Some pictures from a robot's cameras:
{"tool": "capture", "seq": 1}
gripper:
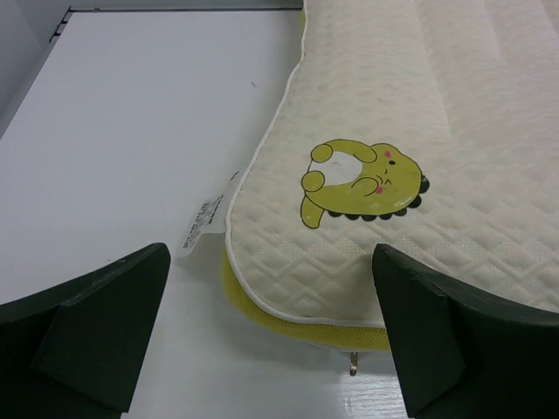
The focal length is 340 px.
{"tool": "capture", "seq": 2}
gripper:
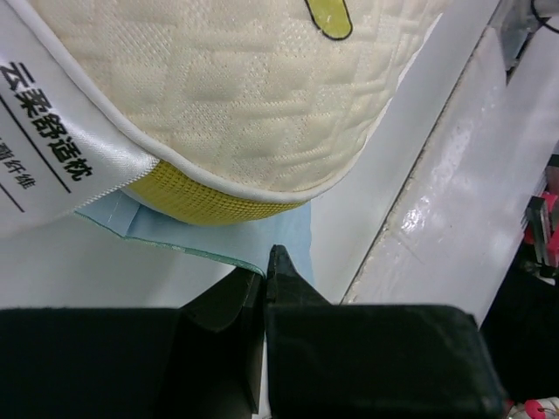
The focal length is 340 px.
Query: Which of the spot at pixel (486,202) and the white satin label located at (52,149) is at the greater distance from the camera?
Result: the spot at pixel (486,202)
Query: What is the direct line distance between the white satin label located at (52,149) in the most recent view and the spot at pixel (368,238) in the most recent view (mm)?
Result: about 341 millimetres
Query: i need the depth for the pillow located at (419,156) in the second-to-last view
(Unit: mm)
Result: about 184 millimetres
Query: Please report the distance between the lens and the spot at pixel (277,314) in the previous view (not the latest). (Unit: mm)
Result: about 151 millimetres
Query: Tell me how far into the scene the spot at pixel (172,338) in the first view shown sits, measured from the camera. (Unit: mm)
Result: about 209 millimetres
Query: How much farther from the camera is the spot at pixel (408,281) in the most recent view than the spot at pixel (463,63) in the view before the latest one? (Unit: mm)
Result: 200 millimetres
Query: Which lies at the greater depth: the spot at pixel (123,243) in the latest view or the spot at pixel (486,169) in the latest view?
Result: the spot at pixel (486,169) in the latest view
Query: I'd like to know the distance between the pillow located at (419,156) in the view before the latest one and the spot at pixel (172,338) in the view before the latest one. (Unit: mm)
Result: about 179 millimetres
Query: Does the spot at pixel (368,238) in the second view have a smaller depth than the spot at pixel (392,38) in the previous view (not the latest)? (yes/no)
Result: no
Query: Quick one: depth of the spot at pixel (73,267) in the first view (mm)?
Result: about 238 millimetres
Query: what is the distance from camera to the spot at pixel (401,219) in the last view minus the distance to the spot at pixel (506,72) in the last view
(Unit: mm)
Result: about -76 millimetres
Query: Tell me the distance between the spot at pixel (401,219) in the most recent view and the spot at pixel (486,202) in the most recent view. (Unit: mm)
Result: about 271 millimetres
